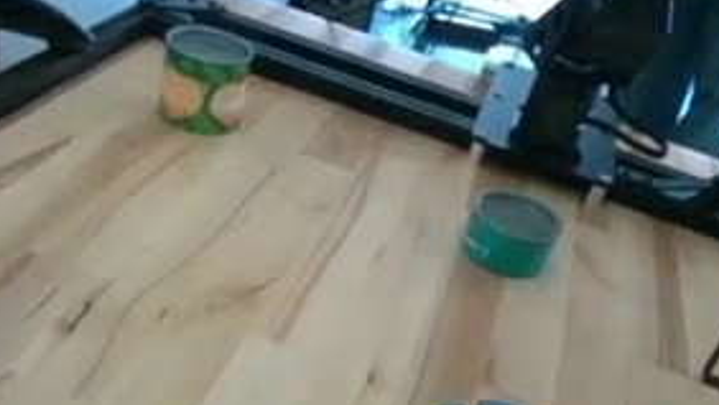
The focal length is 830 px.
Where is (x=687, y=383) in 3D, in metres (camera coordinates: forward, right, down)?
(0.513, 0.211, 0.116)

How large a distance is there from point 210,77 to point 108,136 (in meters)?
0.083

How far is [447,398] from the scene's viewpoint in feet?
1.468

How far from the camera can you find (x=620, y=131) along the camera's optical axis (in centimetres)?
75.5

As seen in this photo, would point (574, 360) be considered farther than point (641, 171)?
No

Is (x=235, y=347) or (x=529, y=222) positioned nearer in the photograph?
(x=235, y=347)

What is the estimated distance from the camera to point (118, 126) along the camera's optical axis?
2.014 ft

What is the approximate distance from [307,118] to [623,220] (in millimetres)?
278

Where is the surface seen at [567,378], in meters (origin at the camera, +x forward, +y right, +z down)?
(0.488, 0.126, 0.107)

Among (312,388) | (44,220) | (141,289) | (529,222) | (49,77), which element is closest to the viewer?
(312,388)

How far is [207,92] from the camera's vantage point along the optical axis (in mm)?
621

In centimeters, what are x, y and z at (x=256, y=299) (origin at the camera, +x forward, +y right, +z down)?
(48.4, -6.0, 5.7)

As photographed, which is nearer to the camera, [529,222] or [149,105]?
[529,222]

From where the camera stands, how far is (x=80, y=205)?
0.522 meters

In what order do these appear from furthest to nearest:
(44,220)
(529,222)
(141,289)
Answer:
(529,222) → (44,220) → (141,289)

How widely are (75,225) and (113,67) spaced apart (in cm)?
22.7

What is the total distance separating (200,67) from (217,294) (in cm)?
20.2

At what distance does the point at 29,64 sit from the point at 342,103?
0.834 feet

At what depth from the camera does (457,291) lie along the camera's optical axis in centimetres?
53.8

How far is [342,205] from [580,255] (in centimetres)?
18.4

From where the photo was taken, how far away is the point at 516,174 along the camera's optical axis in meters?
0.711

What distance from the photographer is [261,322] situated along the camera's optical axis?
0.466 metres

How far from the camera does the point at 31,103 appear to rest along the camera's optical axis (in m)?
0.611
